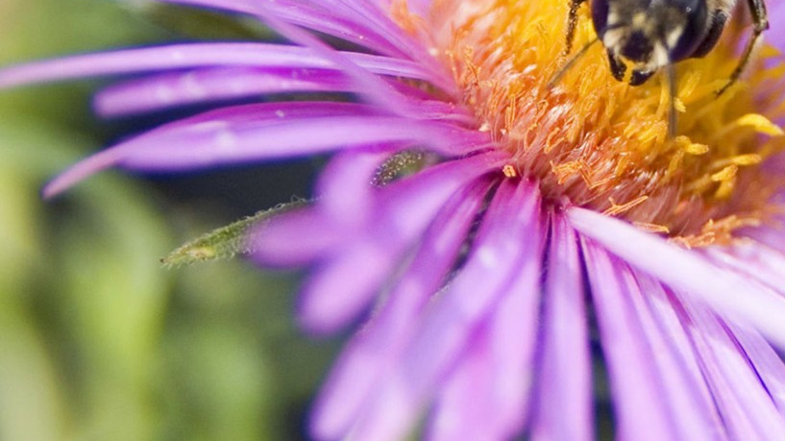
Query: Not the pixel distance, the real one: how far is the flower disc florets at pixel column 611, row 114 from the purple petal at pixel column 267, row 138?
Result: 15 mm
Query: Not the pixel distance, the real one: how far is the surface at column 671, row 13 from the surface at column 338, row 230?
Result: 13 mm
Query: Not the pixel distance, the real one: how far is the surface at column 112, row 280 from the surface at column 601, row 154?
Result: 18 mm
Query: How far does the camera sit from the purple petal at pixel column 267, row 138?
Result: 47 mm
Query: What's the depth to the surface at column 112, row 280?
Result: 64 mm
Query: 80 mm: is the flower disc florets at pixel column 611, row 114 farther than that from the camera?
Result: no
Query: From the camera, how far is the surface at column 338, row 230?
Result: 44 mm
